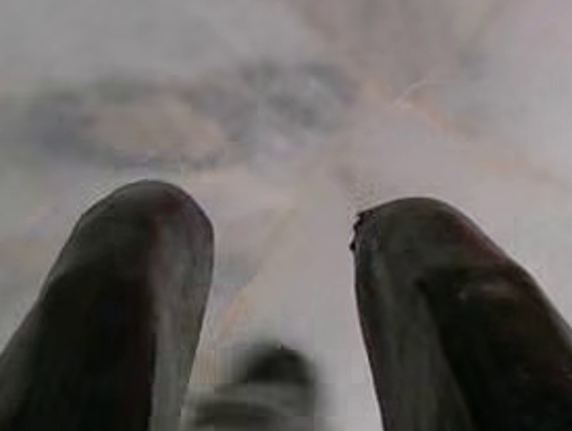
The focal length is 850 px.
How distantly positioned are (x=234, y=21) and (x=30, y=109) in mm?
177

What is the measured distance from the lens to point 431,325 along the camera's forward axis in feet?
0.232

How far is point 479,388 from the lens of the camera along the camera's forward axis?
6.3 cm

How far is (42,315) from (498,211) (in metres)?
0.595

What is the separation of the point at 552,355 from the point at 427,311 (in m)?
0.011

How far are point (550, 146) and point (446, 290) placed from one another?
0.595m

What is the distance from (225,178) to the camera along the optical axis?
65.0cm

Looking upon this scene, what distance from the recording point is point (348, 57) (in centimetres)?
64.6

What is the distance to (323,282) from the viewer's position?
25.30 inches

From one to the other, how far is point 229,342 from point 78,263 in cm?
57.7

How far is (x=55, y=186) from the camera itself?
0.660 metres

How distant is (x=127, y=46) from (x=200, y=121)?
85 mm

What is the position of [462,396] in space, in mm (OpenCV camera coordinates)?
(13, 14, 64)

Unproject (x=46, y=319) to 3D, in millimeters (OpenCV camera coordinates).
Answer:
(-19, 8, 68)

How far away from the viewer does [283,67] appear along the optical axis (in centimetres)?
64.9

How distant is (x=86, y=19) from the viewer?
66.3 centimetres

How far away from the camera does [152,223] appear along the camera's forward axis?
0.087 metres

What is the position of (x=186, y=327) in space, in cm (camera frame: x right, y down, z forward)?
(-1.1, 1.2, 8.9)
